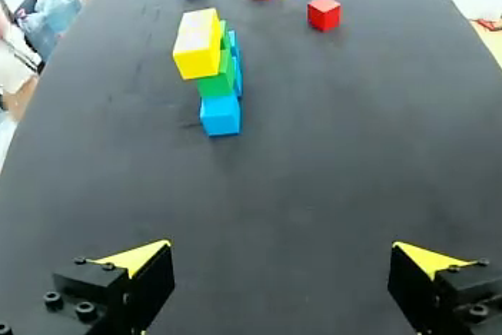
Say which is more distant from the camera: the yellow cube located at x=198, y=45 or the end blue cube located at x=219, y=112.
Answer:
I'd go with the end blue cube.
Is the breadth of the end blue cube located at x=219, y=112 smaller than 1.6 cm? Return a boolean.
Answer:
false
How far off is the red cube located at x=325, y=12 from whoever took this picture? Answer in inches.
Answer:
The depth is 13.2 in.
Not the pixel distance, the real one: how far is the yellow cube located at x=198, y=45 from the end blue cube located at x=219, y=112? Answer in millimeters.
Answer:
Somewhere around 64 mm.
